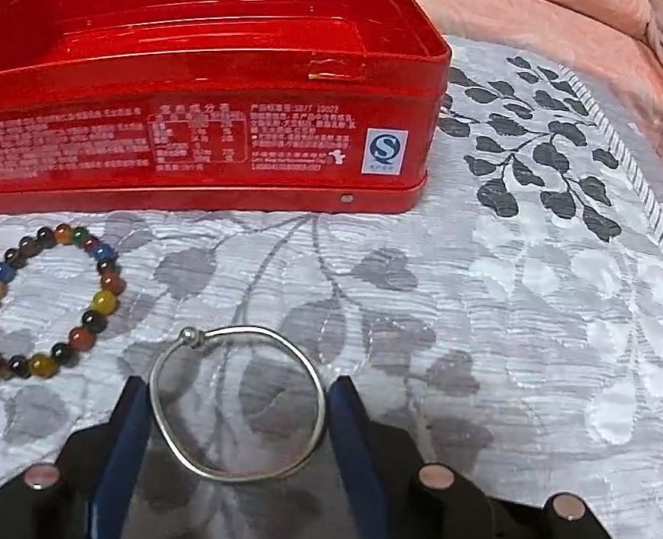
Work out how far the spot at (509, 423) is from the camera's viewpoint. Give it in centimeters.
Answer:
Roughly 13.4 cm
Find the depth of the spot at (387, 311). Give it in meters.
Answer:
Roughly 0.156 m
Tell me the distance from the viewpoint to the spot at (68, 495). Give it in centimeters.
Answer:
Roughly 6.4 cm
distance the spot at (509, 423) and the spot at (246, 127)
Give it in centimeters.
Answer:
Roughly 12.8 cm
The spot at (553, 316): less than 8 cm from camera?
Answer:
No
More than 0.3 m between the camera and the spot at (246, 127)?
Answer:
No
